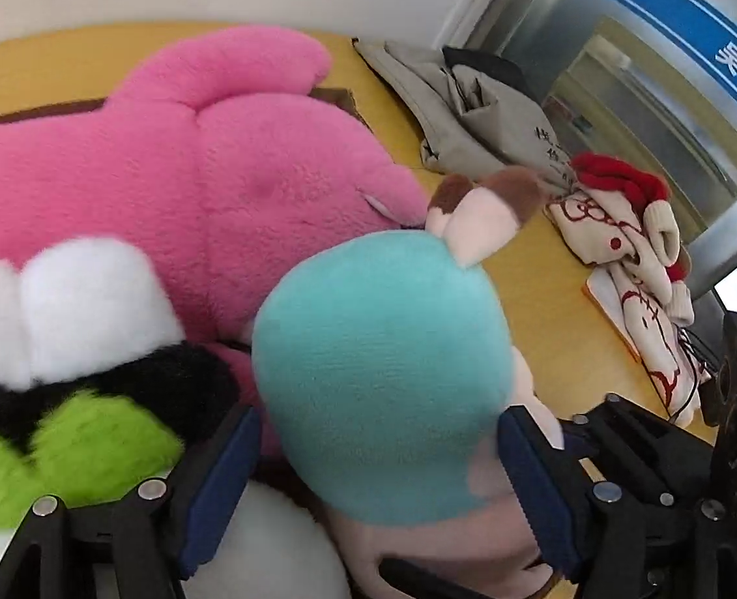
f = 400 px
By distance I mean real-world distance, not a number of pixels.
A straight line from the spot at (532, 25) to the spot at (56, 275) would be 917 mm long.
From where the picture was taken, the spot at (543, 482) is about 79 mm away.
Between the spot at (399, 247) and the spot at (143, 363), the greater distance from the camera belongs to the spot at (399, 247).
